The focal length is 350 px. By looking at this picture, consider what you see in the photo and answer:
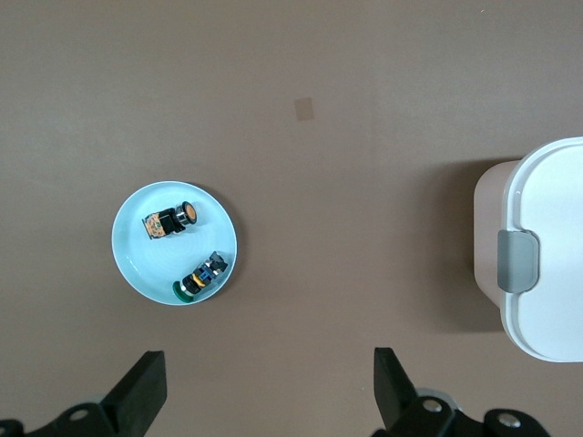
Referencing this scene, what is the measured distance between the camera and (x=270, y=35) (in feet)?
1.572

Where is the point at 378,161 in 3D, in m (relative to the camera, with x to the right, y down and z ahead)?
(0.118, -0.085, 0.496)

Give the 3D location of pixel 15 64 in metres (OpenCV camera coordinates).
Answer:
(-0.400, -0.227, 0.504)

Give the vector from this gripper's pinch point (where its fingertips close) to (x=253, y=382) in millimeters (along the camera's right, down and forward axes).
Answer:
(-54, 192, 393)

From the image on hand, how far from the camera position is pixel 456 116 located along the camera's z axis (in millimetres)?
482

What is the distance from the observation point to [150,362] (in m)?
0.137

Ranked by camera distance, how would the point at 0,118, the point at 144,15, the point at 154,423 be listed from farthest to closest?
the point at 154,423
the point at 0,118
the point at 144,15

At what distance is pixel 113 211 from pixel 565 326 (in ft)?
1.936

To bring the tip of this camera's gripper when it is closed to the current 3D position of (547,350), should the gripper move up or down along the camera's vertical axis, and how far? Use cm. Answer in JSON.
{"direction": "down", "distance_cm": 7.3}

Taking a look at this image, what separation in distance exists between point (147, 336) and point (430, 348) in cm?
44.0

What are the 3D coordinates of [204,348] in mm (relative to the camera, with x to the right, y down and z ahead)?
(-141, 198, 553)

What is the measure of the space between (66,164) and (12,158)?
85 millimetres

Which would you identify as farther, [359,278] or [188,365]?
[188,365]

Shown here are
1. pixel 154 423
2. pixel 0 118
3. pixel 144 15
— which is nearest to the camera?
pixel 144 15

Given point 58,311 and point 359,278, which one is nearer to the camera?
point 359,278

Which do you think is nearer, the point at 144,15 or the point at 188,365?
the point at 144,15

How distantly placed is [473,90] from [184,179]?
0.422 metres

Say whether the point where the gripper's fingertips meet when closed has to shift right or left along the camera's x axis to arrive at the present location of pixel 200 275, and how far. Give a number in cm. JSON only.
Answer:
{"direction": "left", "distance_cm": 12.1}

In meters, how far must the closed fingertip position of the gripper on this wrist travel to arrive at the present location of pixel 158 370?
0.050

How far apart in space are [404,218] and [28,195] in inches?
22.24

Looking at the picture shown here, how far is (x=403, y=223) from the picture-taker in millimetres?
507

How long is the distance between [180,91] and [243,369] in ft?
1.405

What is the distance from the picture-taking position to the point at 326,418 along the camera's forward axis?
0.559 m

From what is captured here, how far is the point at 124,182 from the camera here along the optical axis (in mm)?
521

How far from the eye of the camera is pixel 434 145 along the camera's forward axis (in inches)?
19.24

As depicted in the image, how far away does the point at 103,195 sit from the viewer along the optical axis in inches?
20.71

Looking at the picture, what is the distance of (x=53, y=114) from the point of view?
1.678ft
